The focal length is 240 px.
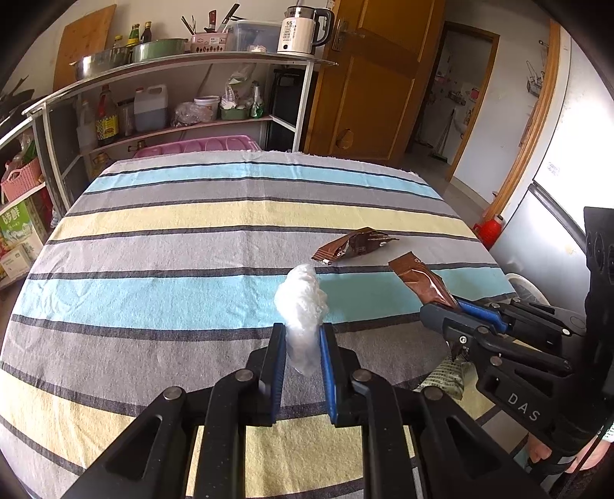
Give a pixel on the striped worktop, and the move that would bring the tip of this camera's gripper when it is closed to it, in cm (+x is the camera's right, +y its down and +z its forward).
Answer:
[192, 250], offset (-9.2, -5.0, 4.8)

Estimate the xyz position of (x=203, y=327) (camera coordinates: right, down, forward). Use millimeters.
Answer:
(-64, 38, 137)

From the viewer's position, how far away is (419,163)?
2.28 m

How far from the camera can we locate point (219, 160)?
0.30m

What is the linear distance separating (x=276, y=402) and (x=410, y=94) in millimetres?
1612

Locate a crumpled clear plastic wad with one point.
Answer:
(303, 307)

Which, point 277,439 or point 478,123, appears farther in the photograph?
point 478,123

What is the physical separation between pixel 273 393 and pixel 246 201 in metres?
0.21

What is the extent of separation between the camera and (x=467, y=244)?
265 mm

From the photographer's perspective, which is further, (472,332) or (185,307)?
(185,307)

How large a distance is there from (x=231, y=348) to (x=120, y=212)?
204 millimetres

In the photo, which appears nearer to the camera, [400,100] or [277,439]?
[277,439]

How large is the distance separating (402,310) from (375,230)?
0.07 meters

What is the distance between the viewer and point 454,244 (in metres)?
0.26

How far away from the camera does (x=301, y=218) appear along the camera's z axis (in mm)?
231

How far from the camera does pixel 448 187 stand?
6.531 ft

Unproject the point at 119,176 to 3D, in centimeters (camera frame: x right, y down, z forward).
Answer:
(-27.2, -13.5, 24.8)

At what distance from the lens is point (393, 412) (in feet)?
0.19

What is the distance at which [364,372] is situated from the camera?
0.260 ft
